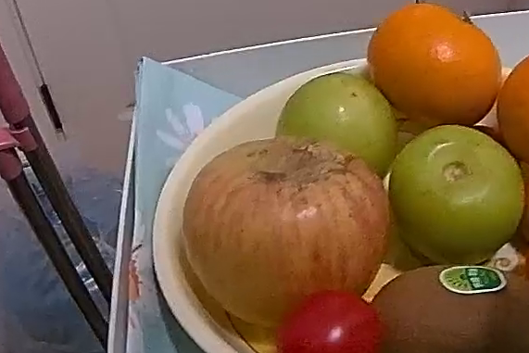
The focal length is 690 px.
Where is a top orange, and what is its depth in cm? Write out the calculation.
Position in the image: (437, 69)
Edge pixels: (415, 121), (451, 12)
Apparent size = √((451 - 415)² + (121 - 12)²) = 115 px
Actual size ≈ 5.0 cm
Distance from the camera = focal length × actual size / apparent size = 690 × 5.0 / 115 = 30.0 cm
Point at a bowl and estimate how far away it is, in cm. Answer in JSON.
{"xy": [227, 341], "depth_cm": 23.5}
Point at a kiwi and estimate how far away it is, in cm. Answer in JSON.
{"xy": [447, 345], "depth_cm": 21.0}
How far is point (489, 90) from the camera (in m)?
0.283
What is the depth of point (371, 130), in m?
0.277
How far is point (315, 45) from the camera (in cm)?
35.0
